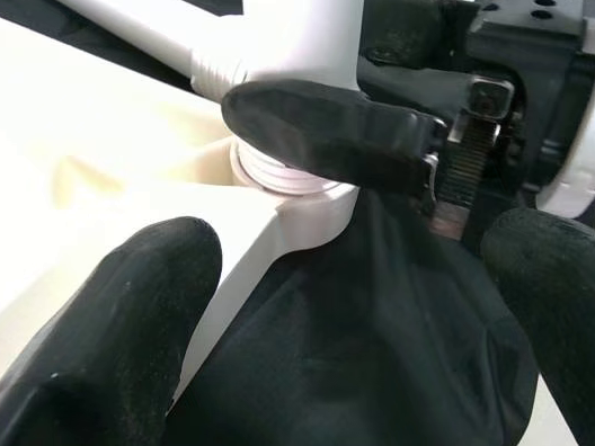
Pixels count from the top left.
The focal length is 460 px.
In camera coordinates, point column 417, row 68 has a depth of 15 cm.
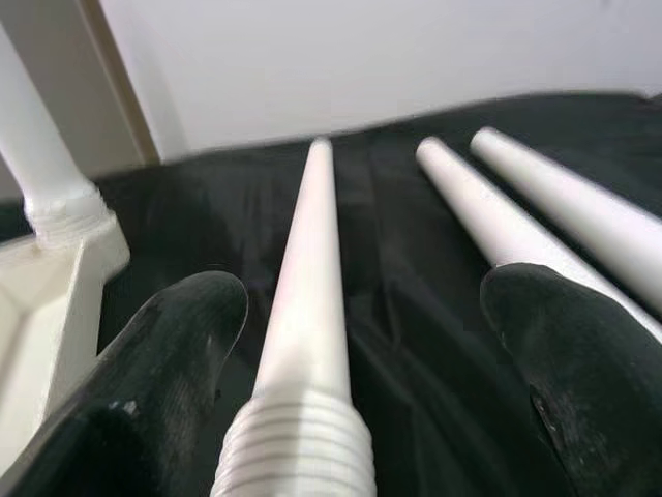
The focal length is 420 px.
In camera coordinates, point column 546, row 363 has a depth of 8 cm.
